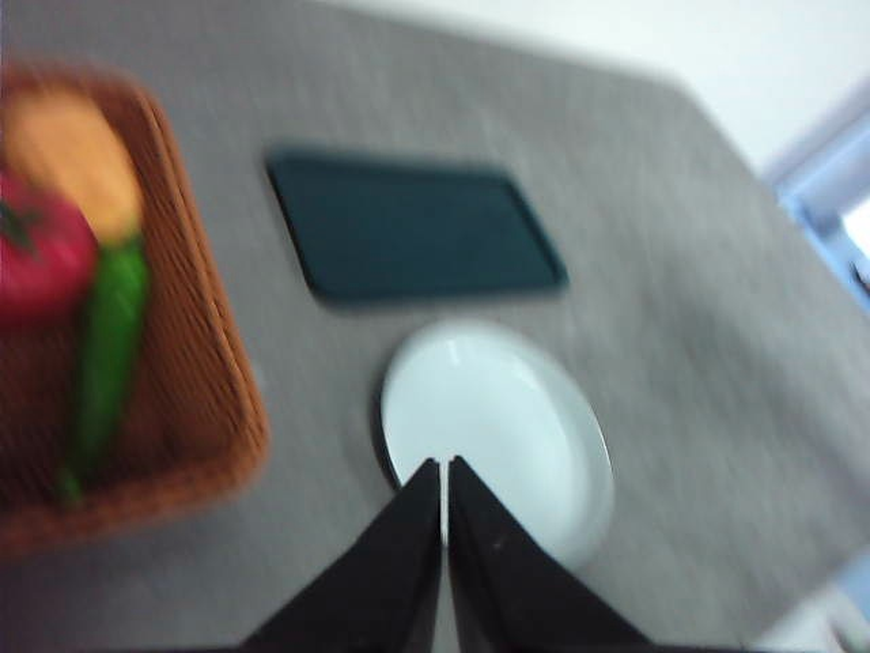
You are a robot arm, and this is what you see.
| the glossy red tomato alignment move from the tool axis | left 190 millimeters, up 7 millimeters |
| lateral correction for the green pepper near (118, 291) | left 176 millimeters |
| fingertip plane to the glossy red tomato | 186 millimeters |
